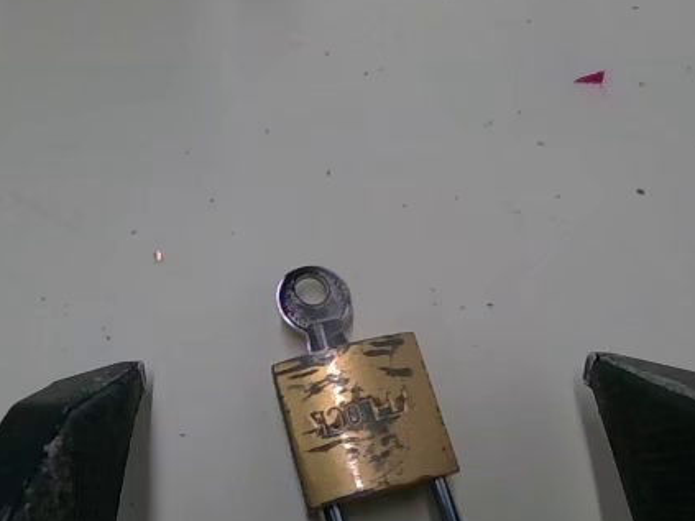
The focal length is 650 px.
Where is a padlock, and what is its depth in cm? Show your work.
Position in the image: (360, 405)
Endpoints: (296, 462), (442, 424)
Apparent span = √((442 - 296)² + (462 - 424)²) = 151 px
Physical span ≈ 2.3 cm
Depth = focal length · physical span / apparent span = 650 · 2.3 / 151 = 9.9 cm
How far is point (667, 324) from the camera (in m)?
0.117
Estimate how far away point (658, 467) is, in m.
0.081
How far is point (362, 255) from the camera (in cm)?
12.0
